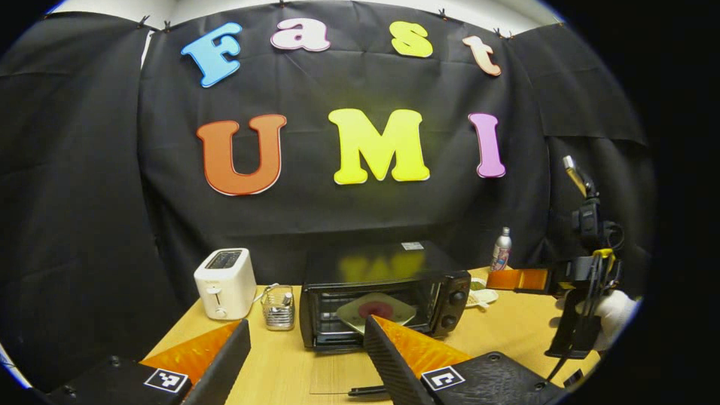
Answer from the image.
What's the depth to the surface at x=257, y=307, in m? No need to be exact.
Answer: 0.54
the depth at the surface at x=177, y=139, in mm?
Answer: 611
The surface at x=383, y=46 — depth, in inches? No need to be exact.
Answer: 30
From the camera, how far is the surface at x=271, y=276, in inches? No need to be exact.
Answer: 29
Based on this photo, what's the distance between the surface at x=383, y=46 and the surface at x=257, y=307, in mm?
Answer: 1113
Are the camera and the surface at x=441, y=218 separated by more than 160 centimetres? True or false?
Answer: false
